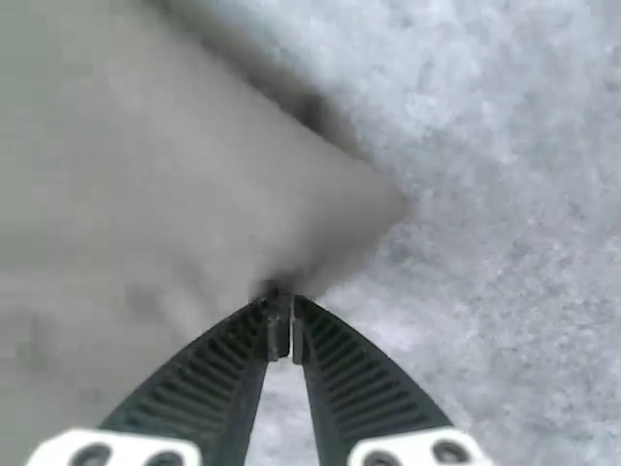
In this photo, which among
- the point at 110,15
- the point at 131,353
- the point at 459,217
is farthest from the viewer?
the point at 131,353

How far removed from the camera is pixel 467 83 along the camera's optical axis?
0.113m

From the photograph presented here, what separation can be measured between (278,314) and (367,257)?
3.2 cm

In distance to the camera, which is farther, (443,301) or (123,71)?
(443,301)

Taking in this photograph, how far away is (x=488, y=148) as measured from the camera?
120mm

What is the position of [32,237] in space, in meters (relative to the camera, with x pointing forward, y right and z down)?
(0.131, -0.086, 0.001)

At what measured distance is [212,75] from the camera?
0.367ft

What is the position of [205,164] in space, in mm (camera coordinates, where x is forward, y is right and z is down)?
(119, -31, -19)

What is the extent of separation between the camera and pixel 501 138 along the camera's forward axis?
4.67 inches

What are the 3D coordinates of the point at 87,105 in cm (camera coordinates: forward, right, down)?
(11.6, -6.1, -3.4)

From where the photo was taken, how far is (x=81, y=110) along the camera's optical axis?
0.382ft

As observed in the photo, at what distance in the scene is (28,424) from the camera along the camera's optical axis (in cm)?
16.1

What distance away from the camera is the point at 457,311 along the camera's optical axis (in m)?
0.141

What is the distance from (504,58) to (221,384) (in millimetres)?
103

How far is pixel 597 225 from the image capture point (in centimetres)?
12.9

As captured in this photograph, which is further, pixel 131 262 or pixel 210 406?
pixel 131 262

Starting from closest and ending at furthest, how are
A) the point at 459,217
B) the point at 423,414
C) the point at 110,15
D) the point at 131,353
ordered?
the point at 423,414 → the point at 110,15 → the point at 459,217 → the point at 131,353

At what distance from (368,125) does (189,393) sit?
7.8cm

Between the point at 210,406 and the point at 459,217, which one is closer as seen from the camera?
the point at 210,406

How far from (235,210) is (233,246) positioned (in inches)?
0.46

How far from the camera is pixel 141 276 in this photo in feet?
0.442

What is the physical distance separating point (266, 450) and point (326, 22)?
0.148m

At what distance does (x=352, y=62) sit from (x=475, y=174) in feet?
0.151
